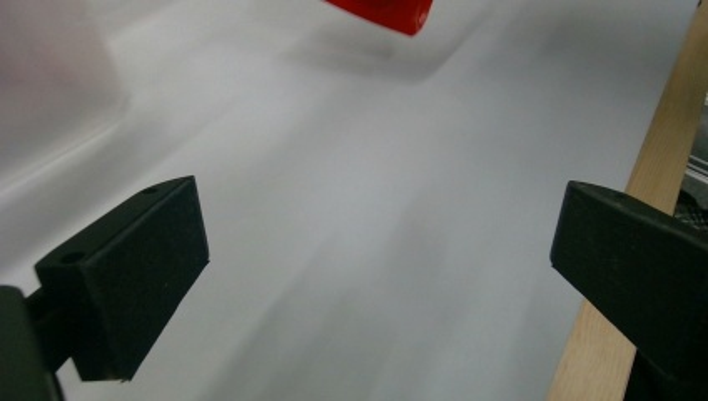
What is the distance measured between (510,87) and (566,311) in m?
0.136

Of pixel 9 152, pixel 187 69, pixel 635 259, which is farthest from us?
pixel 187 69

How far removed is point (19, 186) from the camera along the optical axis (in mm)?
156

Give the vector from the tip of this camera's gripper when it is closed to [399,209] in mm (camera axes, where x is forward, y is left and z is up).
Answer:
(56, -11, -2)

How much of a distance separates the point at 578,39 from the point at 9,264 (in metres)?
0.344

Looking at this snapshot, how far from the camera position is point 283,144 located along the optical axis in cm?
18.2

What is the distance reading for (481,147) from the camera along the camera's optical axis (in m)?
0.193

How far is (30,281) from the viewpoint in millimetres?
135

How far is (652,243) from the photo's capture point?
6.8cm

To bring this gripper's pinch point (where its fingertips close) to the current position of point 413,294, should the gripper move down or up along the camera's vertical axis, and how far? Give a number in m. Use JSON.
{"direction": "down", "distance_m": 0.036}

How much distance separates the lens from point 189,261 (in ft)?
0.246

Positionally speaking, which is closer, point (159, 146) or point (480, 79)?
point (159, 146)

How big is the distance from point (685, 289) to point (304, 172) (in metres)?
0.140

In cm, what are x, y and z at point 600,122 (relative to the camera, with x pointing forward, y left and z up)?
(21.2, -14.5, 4.6)

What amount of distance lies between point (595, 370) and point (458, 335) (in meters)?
0.055

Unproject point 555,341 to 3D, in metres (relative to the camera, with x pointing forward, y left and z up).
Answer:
(0.141, -0.079, -0.055)

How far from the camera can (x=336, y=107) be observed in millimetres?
200

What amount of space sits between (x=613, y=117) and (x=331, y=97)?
0.554 ft

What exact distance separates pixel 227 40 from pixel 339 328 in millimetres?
186

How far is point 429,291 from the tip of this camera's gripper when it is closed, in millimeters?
54

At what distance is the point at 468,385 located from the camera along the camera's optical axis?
0.424ft

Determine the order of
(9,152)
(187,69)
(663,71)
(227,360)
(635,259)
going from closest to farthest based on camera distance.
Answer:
(635,259)
(227,360)
(9,152)
(187,69)
(663,71)

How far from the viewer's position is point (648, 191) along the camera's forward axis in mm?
187

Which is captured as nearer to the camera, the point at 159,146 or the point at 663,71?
the point at 159,146

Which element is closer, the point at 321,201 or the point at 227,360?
the point at 227,360

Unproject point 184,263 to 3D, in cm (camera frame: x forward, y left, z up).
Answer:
(7.3, 3.4, -1.3)

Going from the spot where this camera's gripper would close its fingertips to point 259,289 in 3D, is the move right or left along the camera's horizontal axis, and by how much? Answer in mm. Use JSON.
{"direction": "left", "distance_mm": 47}
